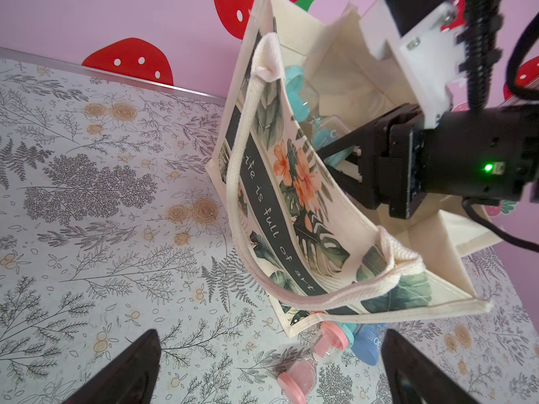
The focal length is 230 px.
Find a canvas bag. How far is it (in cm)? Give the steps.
Position in the image: (333, 268)
Edge pixels: (245, 33), (409, 319)
Apparent span = √((409 − 245)² + (319 − 33)²) = 330 px
Actual span ≈ 28.4 cm
Depth = focal length × actual span / apparent span = 230 × 28.4 / 330 = 19.8 cm
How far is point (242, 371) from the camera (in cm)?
29.2
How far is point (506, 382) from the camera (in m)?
0.414
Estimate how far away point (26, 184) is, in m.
0.302
